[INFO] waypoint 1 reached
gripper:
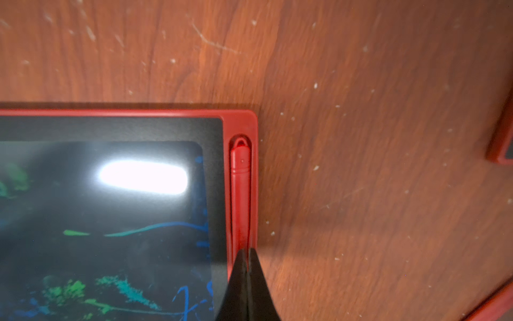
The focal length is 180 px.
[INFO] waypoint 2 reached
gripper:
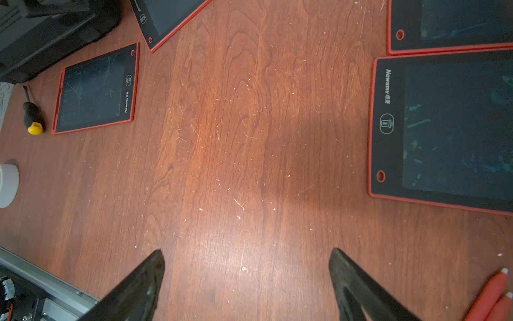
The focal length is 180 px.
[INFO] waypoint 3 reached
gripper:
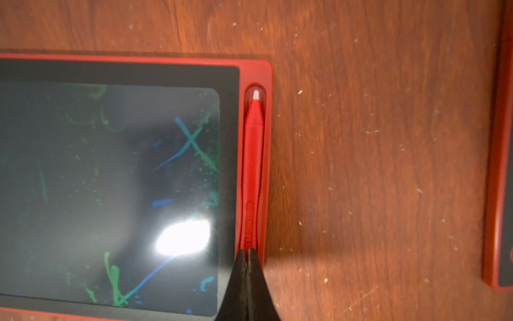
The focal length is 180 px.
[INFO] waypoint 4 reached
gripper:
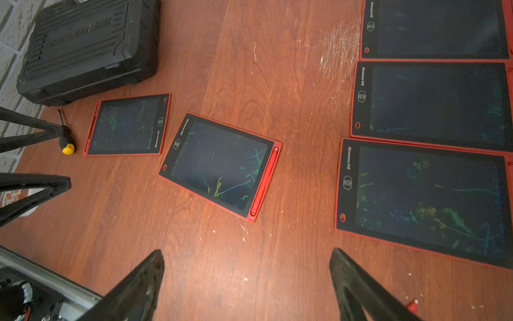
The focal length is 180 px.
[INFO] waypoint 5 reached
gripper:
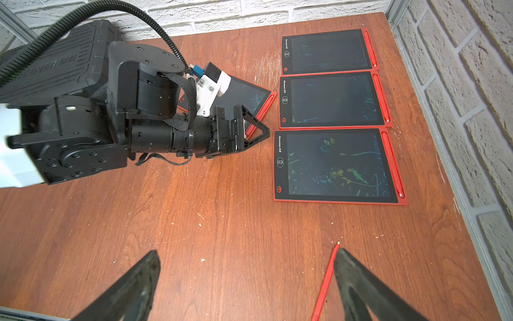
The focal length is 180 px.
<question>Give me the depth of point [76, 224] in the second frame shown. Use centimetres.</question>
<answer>I'd estimate 30.9 centimeters.</answer>
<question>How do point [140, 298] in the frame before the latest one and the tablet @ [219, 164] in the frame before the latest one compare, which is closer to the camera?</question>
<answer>That's point [140, 298] in the frame before the latest one.</answer>
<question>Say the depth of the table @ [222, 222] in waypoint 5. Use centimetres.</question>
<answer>33.2 centimeters.</answer>
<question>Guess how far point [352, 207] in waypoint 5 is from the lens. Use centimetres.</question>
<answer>Close to 31.5 centimeters.</answer>
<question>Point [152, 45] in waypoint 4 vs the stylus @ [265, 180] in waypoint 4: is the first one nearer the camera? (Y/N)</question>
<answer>N</answer>
